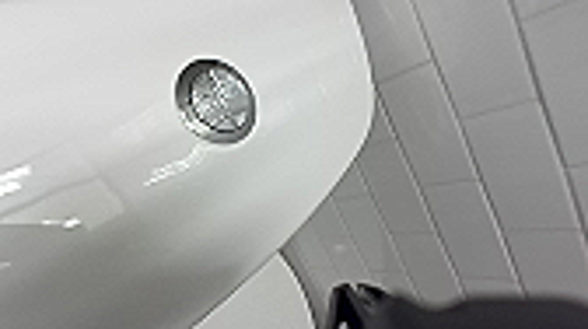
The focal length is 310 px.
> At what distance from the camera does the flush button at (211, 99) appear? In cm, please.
20.4 cm
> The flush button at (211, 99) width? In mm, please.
53 mm
